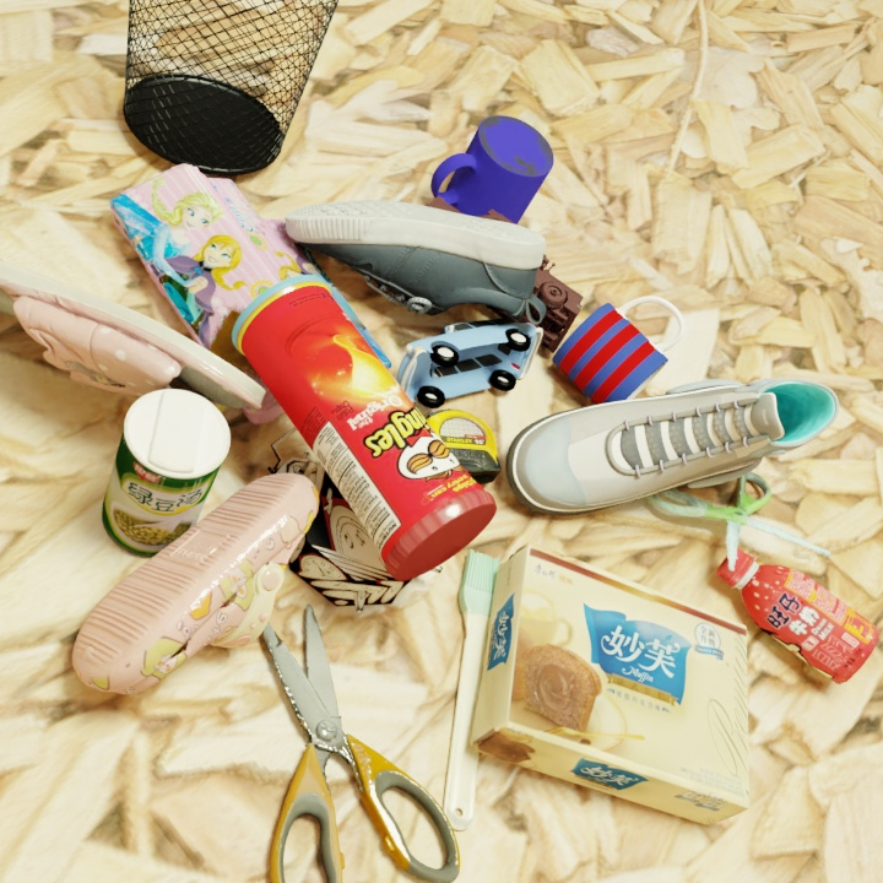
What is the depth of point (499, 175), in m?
1.050
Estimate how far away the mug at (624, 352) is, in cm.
102.2
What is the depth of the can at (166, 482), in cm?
76.2
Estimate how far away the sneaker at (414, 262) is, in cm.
97.7
